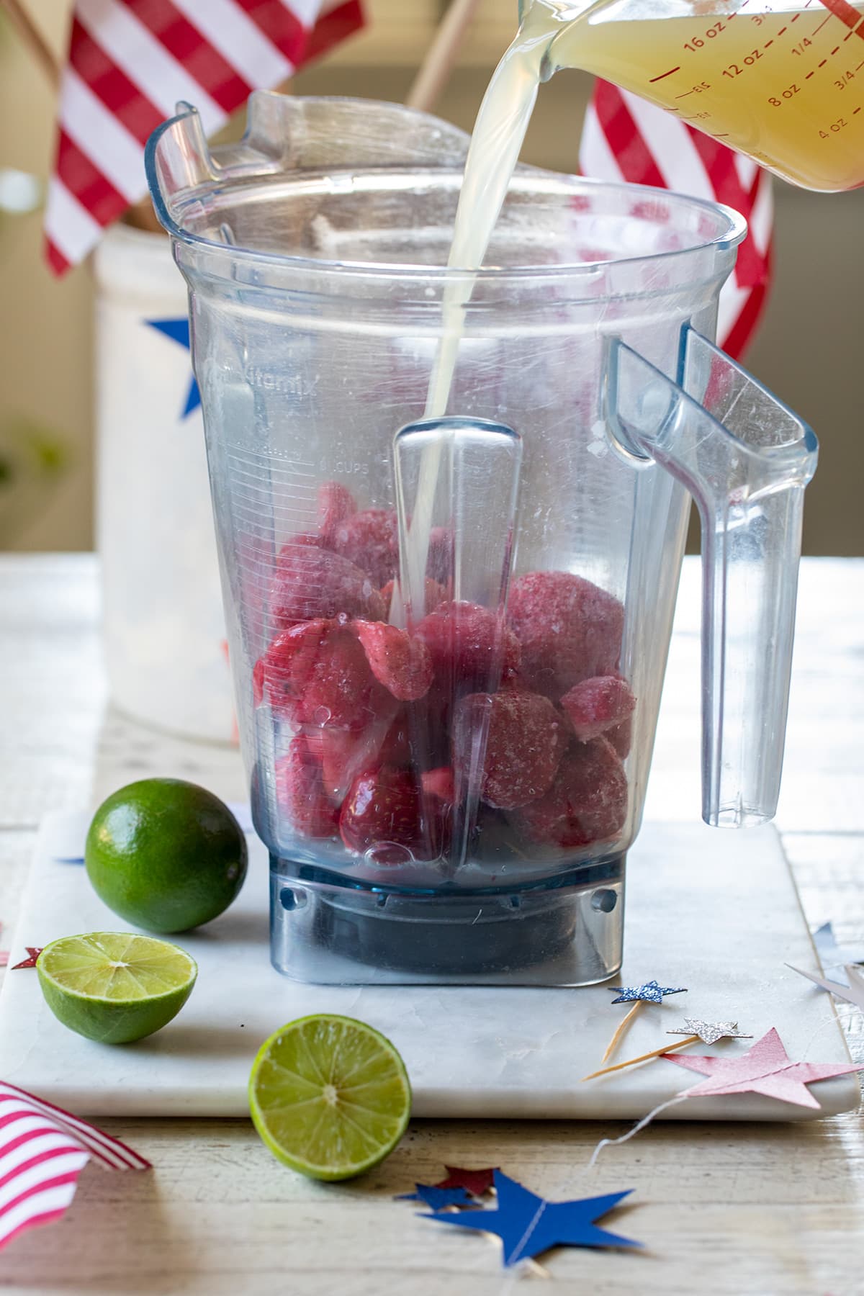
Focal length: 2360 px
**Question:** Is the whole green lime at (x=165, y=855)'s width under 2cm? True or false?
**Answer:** False

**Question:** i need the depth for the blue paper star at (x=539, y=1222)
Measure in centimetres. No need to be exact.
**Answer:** 61

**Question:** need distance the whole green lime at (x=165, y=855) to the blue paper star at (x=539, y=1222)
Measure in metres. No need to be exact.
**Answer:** 0.18

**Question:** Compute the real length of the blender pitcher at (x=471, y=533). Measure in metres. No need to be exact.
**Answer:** 0.25

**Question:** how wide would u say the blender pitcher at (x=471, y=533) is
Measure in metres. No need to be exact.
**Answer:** 0.17

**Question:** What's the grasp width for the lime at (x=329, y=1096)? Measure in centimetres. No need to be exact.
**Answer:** 4

